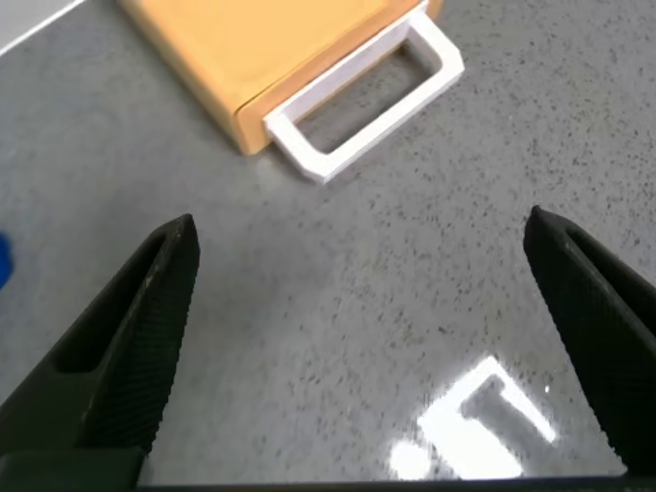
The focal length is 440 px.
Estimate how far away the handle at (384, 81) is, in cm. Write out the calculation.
Physical size: about 14.7 cm
Edges: (287, 155), (444, 37)
Size in pixels = sqrt((444 - 287)^2 + (155 - 37)^2) = 196 px
Depth = focal length * physical size / size in pixels = 440 * 14.7 / 196 = 33.0 cm
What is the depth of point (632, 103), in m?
0.36
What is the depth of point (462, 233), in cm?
33.9
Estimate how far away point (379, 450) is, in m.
0.31
